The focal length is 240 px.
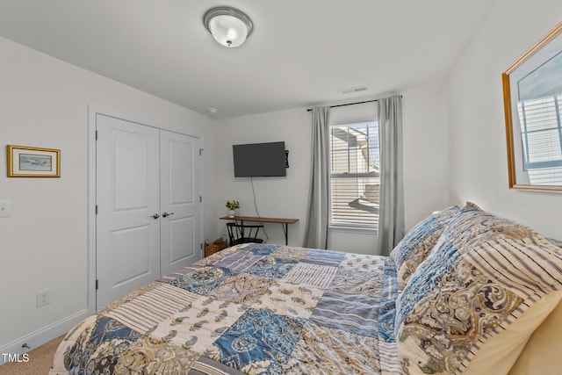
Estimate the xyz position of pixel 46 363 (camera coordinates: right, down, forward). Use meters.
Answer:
(-1.81, 1.36, 1.82)

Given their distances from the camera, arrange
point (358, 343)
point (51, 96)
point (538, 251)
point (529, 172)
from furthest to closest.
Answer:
point (51, 96) > point (529, 172) > point (358, 343) > point (538, 251)

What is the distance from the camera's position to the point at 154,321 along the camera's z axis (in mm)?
1069

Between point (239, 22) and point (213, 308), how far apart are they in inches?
72.1

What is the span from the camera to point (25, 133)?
1.98 m

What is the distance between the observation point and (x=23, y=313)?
76.6 inches

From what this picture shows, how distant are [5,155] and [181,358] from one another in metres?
2.27

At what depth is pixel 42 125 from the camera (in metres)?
2.08

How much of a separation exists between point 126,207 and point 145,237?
470 millimetres

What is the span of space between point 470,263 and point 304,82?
8.19 feet

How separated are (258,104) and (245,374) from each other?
3.29 m

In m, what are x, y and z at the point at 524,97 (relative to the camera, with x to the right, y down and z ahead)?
(1.27, -0.47, 1.22)

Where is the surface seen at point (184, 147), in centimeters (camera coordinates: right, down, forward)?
(-147, -60, 359)

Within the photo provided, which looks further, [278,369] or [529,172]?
[529,172]

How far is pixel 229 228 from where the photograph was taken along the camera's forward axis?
13.1 ft

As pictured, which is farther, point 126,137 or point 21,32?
point 126,137

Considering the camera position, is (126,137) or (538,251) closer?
(538,251)

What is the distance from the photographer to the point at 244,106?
356cm

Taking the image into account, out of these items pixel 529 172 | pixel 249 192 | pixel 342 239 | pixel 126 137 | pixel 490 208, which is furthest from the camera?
pixel 249 192

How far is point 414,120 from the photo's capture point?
9.86 ft

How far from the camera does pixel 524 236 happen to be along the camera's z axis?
32.0 inches

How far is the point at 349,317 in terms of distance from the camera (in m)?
1.10

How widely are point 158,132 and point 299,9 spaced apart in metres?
2.41
